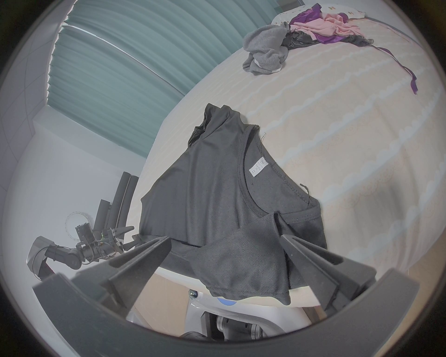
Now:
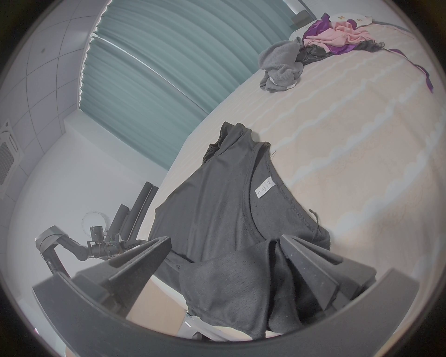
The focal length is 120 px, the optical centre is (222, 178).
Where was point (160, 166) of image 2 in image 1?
[136, 154]
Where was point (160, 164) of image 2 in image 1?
[136, 152]
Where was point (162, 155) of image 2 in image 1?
[138, 142]
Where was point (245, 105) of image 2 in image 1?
[228, 87]
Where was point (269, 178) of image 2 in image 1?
[262, 158]
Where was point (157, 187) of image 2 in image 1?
[136, 177]
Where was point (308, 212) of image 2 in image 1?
[300, 186]
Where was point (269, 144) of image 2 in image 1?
[258, 127]
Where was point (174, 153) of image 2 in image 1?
[150, 138]
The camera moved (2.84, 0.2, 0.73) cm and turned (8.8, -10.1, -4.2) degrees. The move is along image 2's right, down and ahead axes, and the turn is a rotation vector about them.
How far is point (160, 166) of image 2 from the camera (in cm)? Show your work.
Same point in image 1: (136, 154)
Lens distortion: too large to triangulate
Depth ≈ 254.3 cm
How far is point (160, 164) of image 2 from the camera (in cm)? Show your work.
Same point in image 1: (136, 152)
Lens distortion: too large to triangulate
Depth ≈ 254.9 cm
